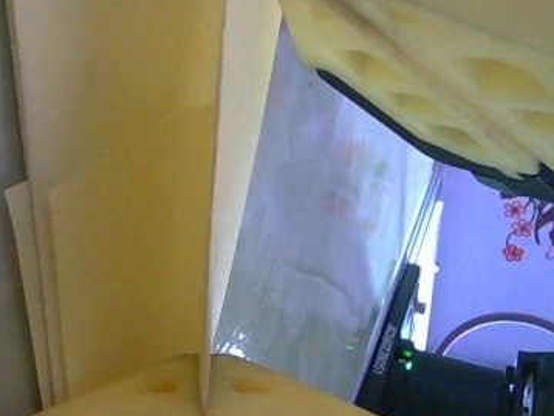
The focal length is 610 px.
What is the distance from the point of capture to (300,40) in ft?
0.29

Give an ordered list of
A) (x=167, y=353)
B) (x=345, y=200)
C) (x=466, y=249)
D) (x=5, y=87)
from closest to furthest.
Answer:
(x=5, y=87) < (x=167, y=353) < (x=345, y=200) < (x=466, y=249)

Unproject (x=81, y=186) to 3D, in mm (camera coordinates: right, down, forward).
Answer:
(-24, -3, 71)

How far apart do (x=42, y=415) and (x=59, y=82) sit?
0.128ft

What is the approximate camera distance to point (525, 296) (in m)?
0.68

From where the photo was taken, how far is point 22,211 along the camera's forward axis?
0.07m

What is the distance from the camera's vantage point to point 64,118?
0.217 feet

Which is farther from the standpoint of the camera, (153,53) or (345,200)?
(345,200)

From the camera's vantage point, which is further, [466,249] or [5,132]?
[466,249]

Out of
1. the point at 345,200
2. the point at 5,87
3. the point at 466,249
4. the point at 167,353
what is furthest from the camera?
the point at 466,249

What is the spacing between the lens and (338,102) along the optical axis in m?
0.19

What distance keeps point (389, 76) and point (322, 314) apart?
14.8 centimetres

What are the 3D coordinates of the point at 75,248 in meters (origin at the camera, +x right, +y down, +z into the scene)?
(-0.025, 0.005, 0.073)

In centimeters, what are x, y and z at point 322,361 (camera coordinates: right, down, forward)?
(1.6, 5.7, 23.7)

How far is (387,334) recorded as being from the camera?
1.280ft

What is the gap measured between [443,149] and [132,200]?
57 millimetres

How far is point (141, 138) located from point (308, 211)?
10.9 centimetres

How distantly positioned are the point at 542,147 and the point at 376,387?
29.4 cm

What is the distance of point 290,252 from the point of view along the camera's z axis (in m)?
0.17

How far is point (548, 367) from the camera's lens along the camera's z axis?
349mm

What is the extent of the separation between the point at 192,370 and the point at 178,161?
0.03 metres

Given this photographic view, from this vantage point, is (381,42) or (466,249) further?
(466,249)

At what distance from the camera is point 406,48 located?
0.239 ft
